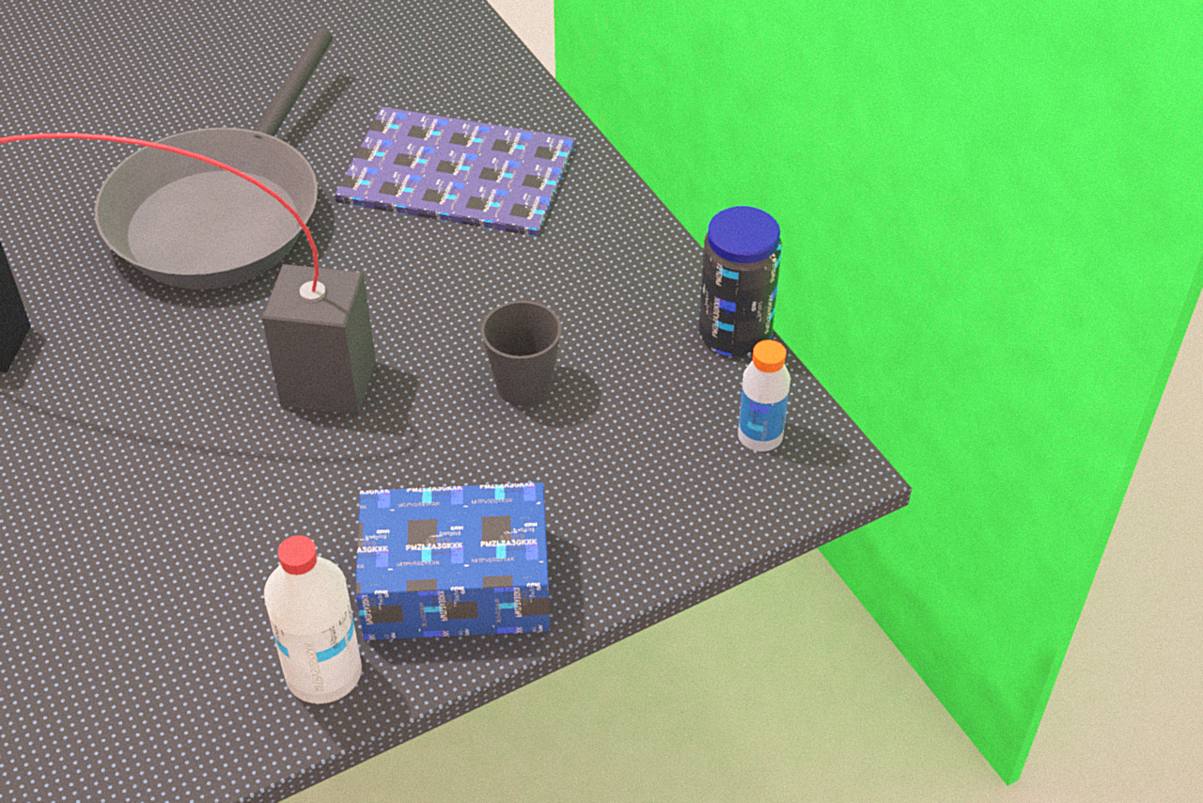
Tell me how far into the scene the jar at (739, 280) sits, measured from the camera.
Around 1.66 m
How much distance separates the camera from the pan at (209, 204)?
Around 1.90 m
Which one is less deep in the scene, the surface at (98, 337) or the surface at (586, 51)?
The surface at (98, 337)
Is it the case that the surface at (472, 715) is closer to the camera than the bottle at (764, 398)? True or false?
False
How far away from the viewer does the cup at (522, 338) sit?
Around 1.71 m
